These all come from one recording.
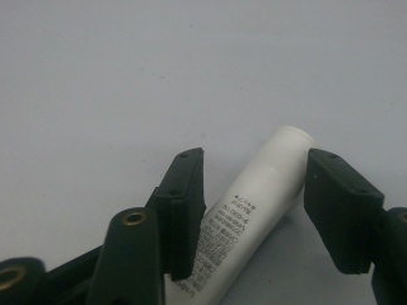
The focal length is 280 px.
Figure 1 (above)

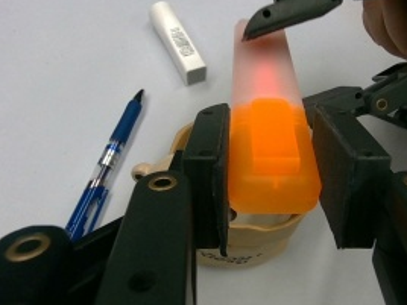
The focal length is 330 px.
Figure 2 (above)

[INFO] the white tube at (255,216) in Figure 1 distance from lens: 10 cm
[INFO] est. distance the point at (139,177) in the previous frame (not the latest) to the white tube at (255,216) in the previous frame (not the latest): 6 cm
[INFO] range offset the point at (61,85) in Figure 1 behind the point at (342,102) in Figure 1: 3 cm
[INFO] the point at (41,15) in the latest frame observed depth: 34 cm
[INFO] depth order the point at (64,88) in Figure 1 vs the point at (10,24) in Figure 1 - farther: the point at (10,24) in Figure 1
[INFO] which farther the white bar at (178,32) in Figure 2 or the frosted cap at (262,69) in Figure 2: the white bar
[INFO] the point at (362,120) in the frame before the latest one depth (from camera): 14 cm
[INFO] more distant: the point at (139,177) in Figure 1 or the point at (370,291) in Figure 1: the point at (139,177) in Figure 1
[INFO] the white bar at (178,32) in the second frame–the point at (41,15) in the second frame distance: 14 cm
